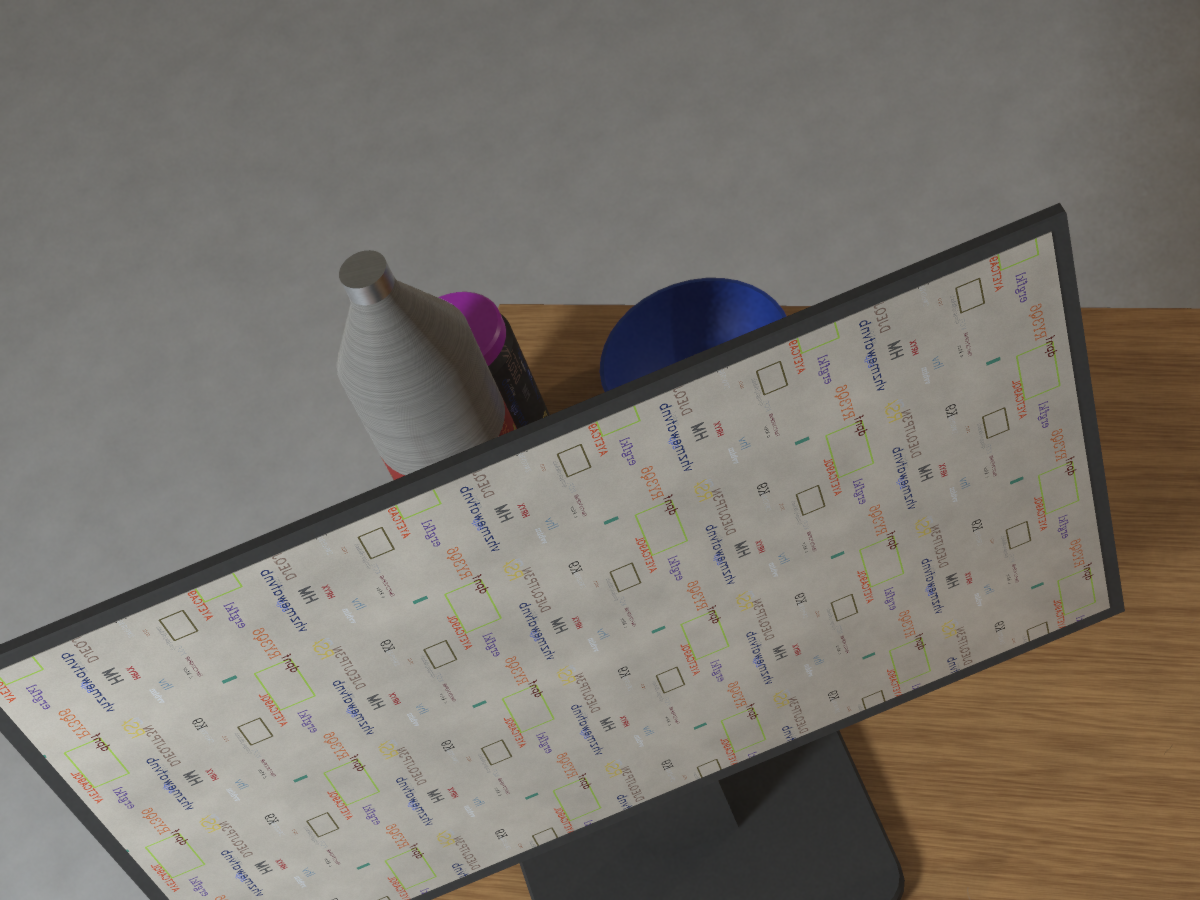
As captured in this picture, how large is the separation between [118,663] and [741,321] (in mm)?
667

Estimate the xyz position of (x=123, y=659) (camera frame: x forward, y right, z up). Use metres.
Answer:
(1.181, -0.235, -0.103)

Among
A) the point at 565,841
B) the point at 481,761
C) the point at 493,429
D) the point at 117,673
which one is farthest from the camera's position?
the point at 493,429

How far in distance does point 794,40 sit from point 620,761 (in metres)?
1.57

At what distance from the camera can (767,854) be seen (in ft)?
4.85

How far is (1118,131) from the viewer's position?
2.58 m

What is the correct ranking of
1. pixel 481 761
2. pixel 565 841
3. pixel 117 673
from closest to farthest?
pixel 117 673 < pixel 481 761 < pixel 565 841

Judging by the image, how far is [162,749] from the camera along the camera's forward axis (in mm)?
1243

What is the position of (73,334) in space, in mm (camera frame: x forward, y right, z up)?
(2797, -615, 135)

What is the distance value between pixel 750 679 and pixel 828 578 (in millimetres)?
87

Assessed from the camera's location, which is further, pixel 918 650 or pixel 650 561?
pixel 918 650

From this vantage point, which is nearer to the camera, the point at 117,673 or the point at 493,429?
the point at 117,673

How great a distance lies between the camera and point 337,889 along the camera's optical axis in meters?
1.39

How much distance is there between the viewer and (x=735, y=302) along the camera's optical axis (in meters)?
1.72

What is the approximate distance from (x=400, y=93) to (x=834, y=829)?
162.1 centimetres

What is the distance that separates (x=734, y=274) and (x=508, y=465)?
1.46 meters

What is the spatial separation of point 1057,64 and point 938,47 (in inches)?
5.56

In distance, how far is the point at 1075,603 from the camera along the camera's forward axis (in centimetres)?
140.4

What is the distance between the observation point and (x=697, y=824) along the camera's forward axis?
1.48 m

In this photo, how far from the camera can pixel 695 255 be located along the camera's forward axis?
8.615 feet

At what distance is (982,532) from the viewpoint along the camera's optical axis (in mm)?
1323

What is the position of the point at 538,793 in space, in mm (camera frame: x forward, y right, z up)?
(1379, -35, -198)
